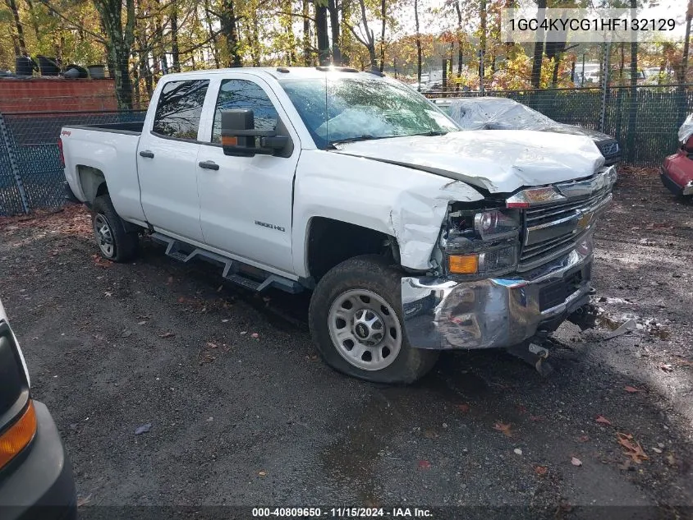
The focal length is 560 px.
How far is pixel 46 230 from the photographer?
9.07 metres

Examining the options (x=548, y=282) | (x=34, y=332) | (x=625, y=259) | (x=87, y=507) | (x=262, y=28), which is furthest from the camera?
(x=262, y=28)

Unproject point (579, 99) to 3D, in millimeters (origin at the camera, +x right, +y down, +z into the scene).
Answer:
(5234, -3600, 12691)

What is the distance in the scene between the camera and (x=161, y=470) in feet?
10.2

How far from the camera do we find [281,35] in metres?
19.6

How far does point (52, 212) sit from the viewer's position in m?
10.3

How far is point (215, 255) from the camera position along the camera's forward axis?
5.20m

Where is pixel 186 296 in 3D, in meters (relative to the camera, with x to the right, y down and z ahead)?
(-1.65, 0.37, 5.82)

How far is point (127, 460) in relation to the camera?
3.22 meters

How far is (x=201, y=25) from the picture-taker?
1945 centimetres

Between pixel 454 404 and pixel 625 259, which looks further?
pixel 625 259

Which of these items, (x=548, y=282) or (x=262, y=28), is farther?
(x=262, y=28)

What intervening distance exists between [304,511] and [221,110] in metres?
3.38

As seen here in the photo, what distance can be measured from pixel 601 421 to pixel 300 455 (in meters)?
1.80

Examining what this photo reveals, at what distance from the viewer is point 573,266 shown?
12.4 feet

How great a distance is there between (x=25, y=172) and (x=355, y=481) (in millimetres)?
9641

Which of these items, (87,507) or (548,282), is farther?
(548,282)

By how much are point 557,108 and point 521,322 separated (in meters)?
11.0

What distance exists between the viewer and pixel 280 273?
14.7ft

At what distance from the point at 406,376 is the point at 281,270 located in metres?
1.37

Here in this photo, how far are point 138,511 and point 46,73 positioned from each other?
18.5 m

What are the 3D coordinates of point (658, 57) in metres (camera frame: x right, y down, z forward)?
(14.02, -9.09, 25.40)

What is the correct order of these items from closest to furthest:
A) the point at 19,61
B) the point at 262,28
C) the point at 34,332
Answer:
the point at 34,332 < the point at 19,61 < the point at 262,28
